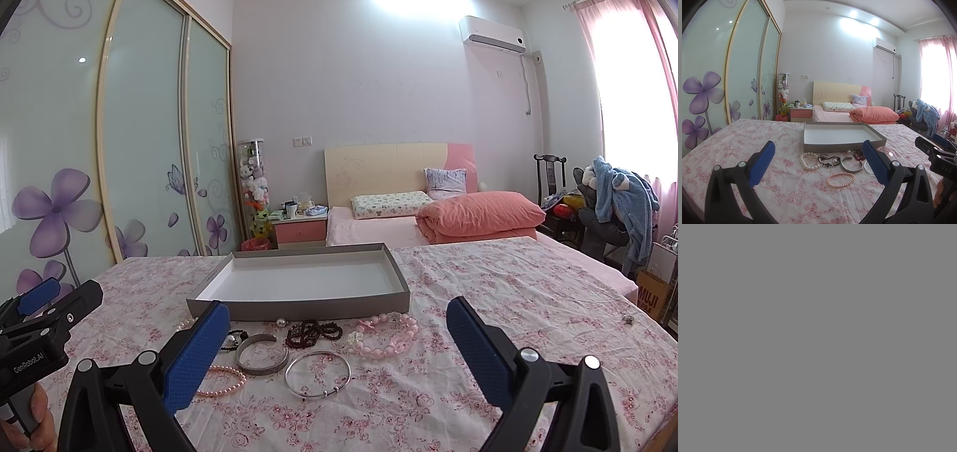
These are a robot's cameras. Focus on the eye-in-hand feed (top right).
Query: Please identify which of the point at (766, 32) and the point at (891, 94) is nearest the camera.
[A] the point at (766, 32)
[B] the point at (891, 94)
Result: [A]
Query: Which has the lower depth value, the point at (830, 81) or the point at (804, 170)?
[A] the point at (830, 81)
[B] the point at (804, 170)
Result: [B]
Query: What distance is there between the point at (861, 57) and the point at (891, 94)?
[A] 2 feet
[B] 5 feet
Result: [B]
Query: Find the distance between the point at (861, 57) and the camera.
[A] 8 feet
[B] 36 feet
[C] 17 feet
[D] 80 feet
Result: [A]
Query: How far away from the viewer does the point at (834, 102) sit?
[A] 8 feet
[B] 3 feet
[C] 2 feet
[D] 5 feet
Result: [A]
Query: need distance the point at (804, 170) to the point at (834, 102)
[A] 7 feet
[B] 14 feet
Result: [A]
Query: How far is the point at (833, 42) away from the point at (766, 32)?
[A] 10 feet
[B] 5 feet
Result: [B]
